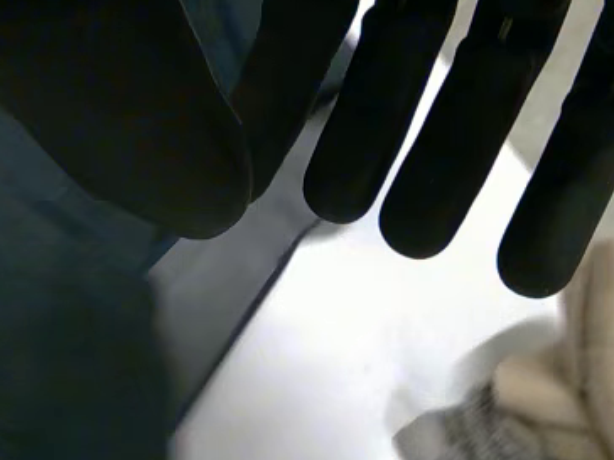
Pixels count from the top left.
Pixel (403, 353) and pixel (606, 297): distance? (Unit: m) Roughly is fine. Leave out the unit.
0.11
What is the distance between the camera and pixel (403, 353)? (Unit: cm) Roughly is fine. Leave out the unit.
32
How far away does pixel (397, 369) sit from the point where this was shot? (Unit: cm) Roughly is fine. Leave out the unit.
31
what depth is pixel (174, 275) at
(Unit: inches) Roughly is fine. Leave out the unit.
10
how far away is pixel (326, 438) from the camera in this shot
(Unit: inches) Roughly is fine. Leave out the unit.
10
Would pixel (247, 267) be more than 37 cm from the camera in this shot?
No.
